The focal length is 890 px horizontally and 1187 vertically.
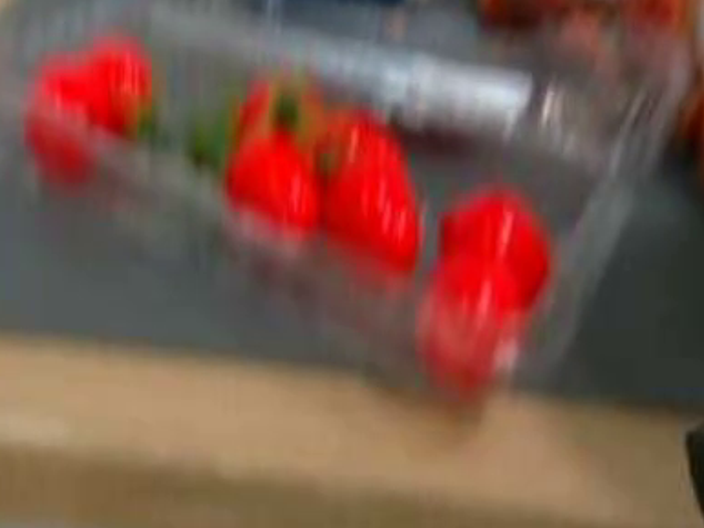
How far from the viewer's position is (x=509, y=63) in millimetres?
404

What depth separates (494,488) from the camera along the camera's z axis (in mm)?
216

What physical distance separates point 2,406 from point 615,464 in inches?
6.09

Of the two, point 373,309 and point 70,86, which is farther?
point 70,86

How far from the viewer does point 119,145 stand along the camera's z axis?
27.4 cm

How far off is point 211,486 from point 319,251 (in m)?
0.058

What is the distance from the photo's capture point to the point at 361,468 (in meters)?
0.215

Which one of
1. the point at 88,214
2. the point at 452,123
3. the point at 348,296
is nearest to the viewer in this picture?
the point at 348,296

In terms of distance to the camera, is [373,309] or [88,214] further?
[88,214]

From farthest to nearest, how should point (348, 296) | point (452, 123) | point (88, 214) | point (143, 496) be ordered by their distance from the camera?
1. point (452, 123)
2. point (88, 214)
3. point (348, 296)
4. point (143, 496)

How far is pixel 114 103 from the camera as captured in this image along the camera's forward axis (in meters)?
0.299

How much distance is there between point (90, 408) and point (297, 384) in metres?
0.054

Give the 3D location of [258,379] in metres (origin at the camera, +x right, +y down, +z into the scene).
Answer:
(-0.025, 0.023, 0.234)

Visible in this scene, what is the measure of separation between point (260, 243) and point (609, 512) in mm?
105

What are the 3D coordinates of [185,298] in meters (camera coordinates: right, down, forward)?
(-0.048, 0.008, 0.255)

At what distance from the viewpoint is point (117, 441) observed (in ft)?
0.689

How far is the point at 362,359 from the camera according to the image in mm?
241

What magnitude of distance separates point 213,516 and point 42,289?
7.7cm

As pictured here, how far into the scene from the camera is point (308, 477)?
0.211m

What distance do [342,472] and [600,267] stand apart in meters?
0.112

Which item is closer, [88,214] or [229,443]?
[229,443]

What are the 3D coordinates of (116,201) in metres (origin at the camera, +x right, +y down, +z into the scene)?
(-0.074, -0.014, 0.275)

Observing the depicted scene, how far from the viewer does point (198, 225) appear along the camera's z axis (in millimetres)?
260
